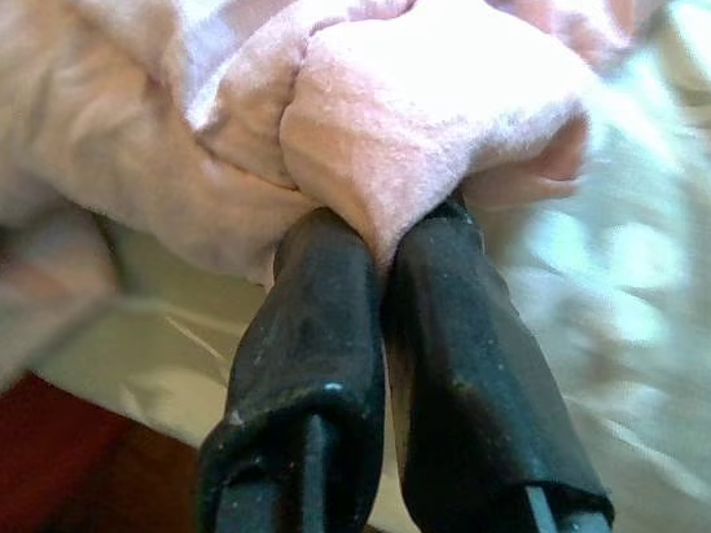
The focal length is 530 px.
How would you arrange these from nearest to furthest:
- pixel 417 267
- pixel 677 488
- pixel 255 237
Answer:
pixel 417 267 → pixel 255 237 → pixel 677 488

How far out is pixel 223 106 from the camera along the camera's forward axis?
92mm

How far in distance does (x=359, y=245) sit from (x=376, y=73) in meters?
0.029

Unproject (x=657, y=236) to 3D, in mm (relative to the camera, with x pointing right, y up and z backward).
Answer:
(84, 8, -142)

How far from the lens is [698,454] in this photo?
13.6cm

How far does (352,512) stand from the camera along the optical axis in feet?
0.219

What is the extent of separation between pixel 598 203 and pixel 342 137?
98mm

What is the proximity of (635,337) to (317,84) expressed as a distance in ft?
0.371

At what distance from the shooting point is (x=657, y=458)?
0.138m

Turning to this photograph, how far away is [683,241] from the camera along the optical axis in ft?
0.464

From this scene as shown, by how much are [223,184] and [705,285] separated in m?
0.129

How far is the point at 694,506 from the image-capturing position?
0.137 metres

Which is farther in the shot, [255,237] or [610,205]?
[610,205]

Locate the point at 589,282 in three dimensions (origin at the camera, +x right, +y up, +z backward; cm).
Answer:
(6.5, -0.5, -14.3)

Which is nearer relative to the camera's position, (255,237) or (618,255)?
(255,237)

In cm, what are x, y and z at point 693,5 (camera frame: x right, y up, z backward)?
(10.1, 7.8, -15.1)

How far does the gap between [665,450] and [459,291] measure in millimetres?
115

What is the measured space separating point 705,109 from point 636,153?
25 millimetres

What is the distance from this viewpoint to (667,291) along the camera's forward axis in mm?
140

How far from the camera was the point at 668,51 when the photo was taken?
0.149 metres

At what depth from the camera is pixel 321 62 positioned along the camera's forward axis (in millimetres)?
81

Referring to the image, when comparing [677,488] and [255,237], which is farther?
[677,488]

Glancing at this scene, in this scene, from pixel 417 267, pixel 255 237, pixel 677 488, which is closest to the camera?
pixel 417 267
